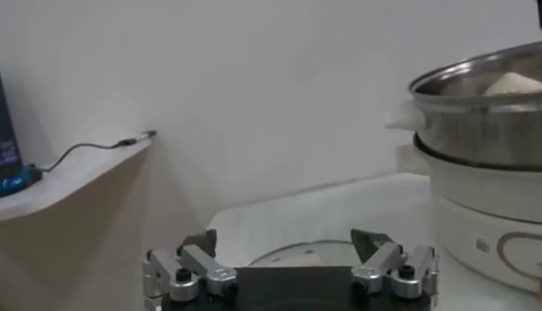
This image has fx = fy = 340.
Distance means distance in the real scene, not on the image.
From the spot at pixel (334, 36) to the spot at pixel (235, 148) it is 31.8 cm.
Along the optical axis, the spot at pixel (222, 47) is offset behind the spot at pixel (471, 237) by 33.5 cm.
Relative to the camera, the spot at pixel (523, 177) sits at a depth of 30.7 cm.
